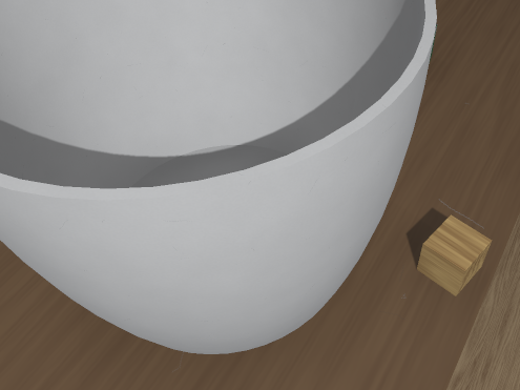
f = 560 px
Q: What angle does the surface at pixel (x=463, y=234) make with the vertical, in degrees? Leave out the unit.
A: 90
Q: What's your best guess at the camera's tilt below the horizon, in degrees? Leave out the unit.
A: 49
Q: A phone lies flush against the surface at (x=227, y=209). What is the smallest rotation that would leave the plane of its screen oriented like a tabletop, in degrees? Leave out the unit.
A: 89
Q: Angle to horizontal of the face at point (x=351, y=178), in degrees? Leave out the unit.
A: 88
